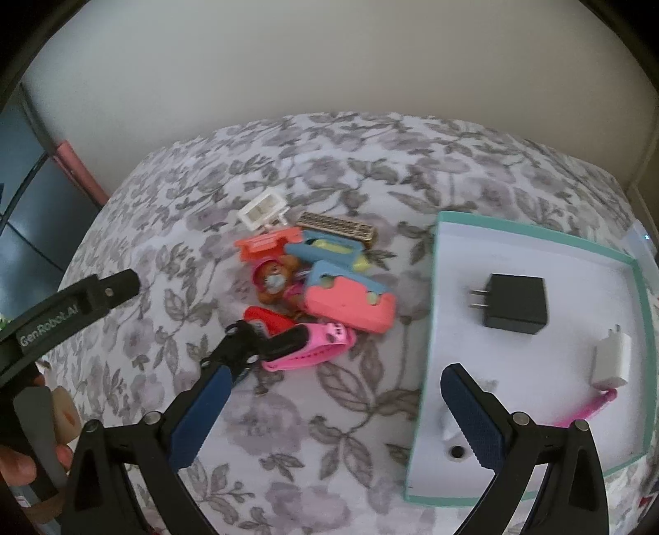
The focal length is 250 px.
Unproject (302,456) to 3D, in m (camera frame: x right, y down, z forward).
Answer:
(-0.025, 0.129, 0.166)

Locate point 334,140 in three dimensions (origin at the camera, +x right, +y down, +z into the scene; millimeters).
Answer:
(0, -227, 339)

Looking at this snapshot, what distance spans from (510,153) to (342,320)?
0.355m

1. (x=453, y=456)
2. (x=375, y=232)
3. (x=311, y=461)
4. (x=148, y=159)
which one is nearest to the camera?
(x=453, y=456)

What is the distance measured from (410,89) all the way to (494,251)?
1.127 ft

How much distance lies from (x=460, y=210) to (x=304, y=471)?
288 mm

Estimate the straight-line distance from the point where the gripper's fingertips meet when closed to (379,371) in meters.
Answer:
0.072

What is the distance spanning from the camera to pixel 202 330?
233 millimetres

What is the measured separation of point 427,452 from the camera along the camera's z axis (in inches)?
5.85

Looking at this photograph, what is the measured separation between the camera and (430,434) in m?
0.155

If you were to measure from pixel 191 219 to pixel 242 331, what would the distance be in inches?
8.86

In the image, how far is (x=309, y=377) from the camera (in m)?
0.195

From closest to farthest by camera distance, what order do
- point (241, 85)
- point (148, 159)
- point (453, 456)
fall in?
point (453, 456) → point (241, 85) → point (148, 159)

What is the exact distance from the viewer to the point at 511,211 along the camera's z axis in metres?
0.225

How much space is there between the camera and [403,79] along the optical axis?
12.49 inches

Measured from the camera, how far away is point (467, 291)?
19.7 cm

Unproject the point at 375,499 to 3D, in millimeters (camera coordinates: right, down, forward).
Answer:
(31, 157, 140)

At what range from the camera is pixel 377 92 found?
1.169 feet

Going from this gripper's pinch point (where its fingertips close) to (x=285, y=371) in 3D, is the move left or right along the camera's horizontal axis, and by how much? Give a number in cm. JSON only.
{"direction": "left", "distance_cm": 4.2}

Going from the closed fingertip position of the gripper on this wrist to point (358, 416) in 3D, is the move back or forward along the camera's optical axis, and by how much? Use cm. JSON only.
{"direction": "forward", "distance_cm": 4.5}

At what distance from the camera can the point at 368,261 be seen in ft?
0.764

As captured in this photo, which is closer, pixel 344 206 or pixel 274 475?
pixel 274 475

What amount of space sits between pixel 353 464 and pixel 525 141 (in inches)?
19.95

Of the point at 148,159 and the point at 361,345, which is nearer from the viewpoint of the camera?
the point at 361,345

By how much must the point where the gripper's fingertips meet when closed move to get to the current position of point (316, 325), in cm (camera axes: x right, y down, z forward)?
(-1.2, -1.3, 3.6)

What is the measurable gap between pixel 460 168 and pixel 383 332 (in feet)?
0.765
